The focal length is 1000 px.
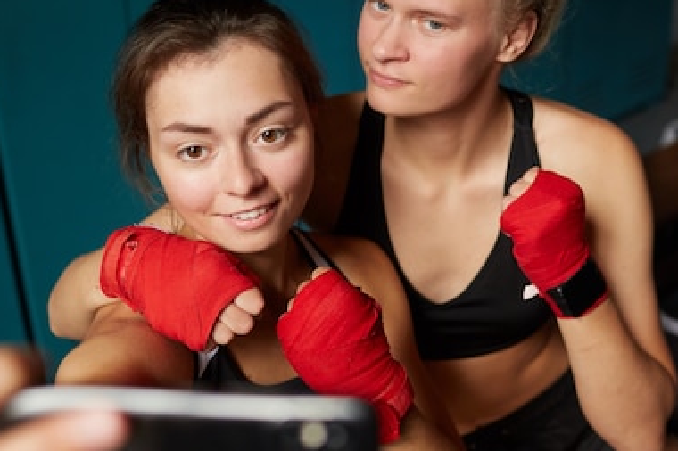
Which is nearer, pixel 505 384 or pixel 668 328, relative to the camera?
pixel 505 384

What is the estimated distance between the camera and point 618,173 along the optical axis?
1655 mm

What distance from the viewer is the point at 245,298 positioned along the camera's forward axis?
1.11m

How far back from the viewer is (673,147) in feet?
10.2

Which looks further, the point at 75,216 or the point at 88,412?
the point at 75,216

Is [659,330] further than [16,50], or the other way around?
[16,50]

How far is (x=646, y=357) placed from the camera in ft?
5.19

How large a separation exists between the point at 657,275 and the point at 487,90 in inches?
48.8

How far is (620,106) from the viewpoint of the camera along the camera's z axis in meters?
4.27

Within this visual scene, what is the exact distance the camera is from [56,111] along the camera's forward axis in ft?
8.29

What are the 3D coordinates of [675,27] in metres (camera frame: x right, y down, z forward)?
(1.82, -1.07, 5.30)

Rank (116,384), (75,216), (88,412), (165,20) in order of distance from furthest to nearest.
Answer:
(75,216), (165,20), (116,384), (88,412)

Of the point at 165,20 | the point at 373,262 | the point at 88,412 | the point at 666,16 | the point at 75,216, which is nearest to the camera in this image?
the point at 88,412

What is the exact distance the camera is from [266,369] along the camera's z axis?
134 centimetres

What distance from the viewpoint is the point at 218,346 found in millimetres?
1275

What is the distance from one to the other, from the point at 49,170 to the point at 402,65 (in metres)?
1.33

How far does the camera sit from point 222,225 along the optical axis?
1.23 m

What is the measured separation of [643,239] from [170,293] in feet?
2.86

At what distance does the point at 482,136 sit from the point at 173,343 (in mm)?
702

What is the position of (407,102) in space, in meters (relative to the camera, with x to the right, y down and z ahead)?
(0.11, -0.19, 1.54)

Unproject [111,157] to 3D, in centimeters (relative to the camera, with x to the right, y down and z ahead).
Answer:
(-59, -18, 264)

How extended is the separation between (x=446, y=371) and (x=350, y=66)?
169 centimetres

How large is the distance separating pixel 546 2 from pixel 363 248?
519 millimetres
